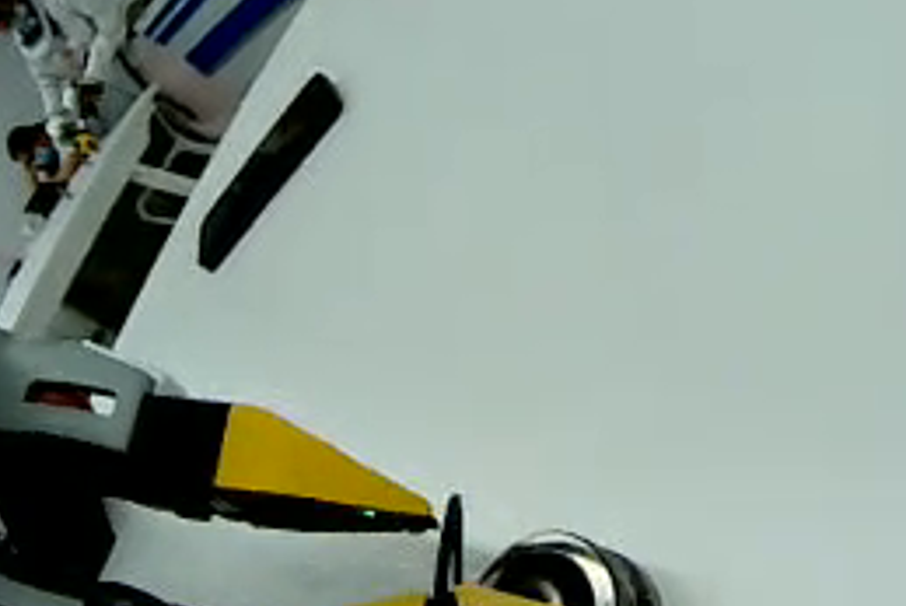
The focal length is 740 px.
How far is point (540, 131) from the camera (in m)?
0.283
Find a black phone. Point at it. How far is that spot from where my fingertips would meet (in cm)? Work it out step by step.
Where the fingertips would meet: at (463, 583), depth ≈ 12.5 cm
Black phone: at (313, 110), depth ≈ 48.3 cm
Ahead = object depth − fingertip depth = 48.3 − 12.5 = 35.8 cm
Right of the fingertips ≈ -9.0 cm
Down from the fingertips ≈ -15.1 cm
Total distance = √(ahead² + right² + down²) = √(35.8² + (-9.0)² + (-15.1)²) = 39.9 cm
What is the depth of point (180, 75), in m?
2.183
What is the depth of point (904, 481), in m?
0.115
